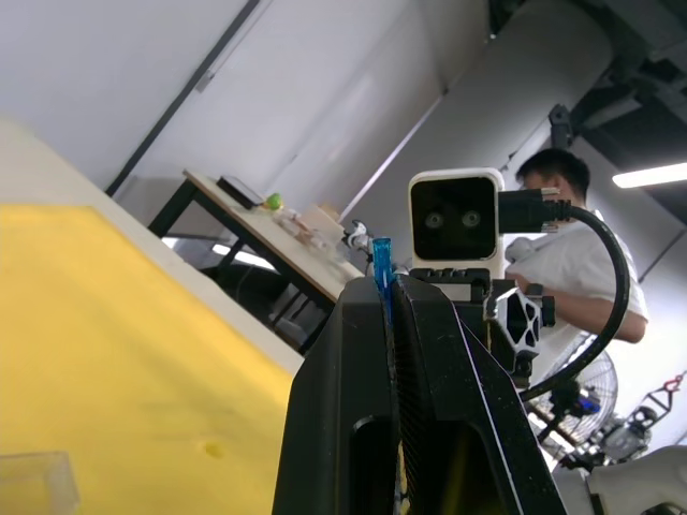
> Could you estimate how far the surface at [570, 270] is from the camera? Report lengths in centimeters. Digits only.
117.3
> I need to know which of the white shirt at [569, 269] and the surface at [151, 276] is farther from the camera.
white shirt at [569, 269]
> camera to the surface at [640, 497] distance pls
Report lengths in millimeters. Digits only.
288
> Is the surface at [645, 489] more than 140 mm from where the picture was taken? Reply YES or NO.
YES.
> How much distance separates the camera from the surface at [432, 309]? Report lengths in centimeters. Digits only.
7.6
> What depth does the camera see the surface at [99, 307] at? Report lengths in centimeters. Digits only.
40.8
